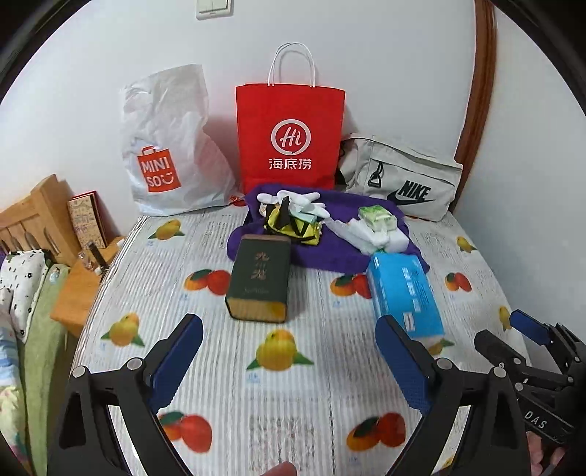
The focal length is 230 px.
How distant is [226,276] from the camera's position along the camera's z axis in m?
0.369

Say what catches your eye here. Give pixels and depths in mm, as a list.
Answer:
- green tissue pack (378, 218): 410 mm
- blue tissue pack (403, 293): 290 mm
- dark green box (260, 282): 288 mm
- yellow-black pouch (293, 226): 429 mm
- red paper bag (289, 136): 433 mm
- purple towel (329, 253): 368 mm

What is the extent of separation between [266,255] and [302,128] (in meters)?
0.294

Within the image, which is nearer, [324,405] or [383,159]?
[324,405]

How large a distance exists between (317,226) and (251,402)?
1.063 feet

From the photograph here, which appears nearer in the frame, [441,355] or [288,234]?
[441,355]

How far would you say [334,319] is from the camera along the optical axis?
12.75 inches

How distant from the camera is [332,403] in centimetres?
23.4

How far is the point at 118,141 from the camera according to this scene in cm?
45.9

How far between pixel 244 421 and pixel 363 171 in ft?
1.788

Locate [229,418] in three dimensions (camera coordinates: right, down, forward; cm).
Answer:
(-7.3, 19.9, 21.3)

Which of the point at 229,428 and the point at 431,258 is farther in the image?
the point at 431,258

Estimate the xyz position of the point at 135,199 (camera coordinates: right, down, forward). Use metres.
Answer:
(-0.378, -0.135, 0.446)

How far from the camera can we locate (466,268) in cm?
41.3

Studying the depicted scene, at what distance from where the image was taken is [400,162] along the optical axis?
453 millimetres

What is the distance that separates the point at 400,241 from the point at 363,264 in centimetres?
9.8

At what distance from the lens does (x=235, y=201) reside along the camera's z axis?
0.521 metres

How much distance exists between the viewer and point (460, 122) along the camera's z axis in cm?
49.6
